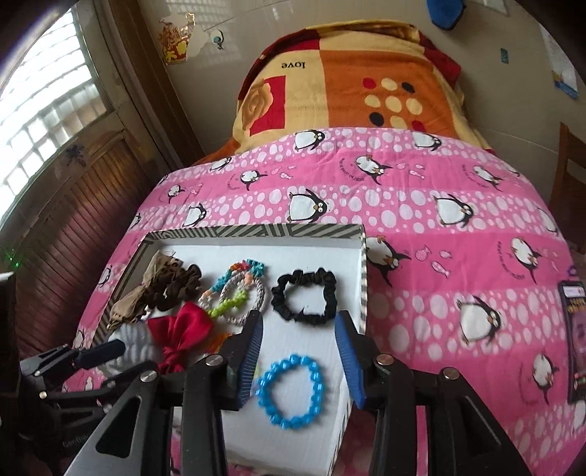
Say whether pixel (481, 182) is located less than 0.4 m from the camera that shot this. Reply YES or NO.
YES
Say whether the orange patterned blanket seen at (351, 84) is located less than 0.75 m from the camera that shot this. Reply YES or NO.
YES
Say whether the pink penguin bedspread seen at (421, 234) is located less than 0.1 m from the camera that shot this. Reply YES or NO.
NO
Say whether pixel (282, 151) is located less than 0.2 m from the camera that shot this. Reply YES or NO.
NO
